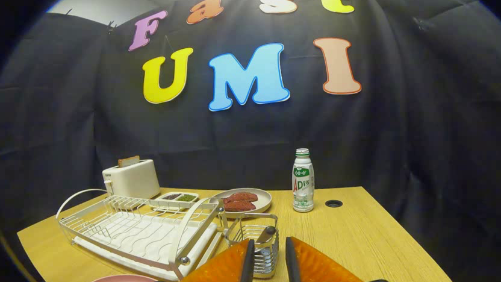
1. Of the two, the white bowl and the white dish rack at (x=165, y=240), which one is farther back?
white bowl
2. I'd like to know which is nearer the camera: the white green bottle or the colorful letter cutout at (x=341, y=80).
white green bottle
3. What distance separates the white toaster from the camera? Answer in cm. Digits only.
60.5
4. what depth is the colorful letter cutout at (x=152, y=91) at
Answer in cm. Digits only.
76.5
